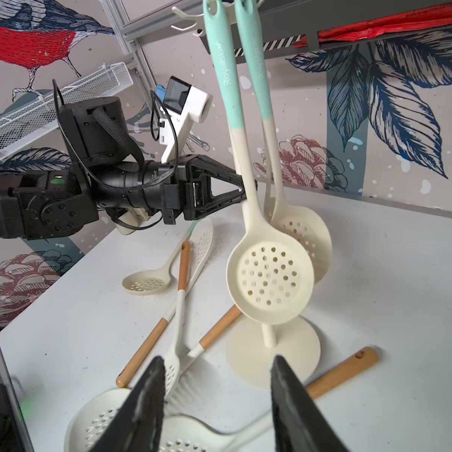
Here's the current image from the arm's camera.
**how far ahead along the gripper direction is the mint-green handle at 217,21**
6.8 in.

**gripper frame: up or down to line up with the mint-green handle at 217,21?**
Up.

